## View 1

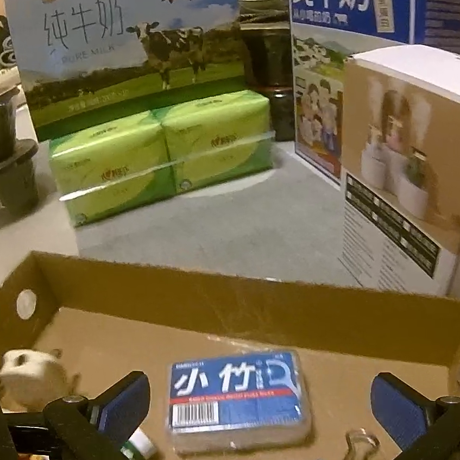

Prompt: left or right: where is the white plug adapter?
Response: left

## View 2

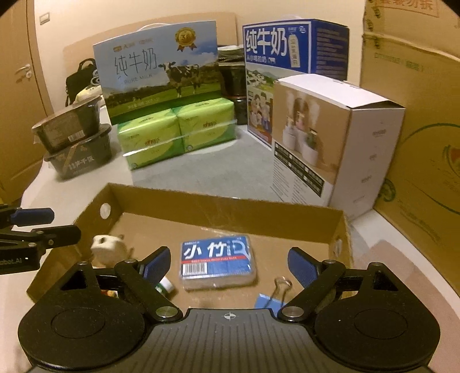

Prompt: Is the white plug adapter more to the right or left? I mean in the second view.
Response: left

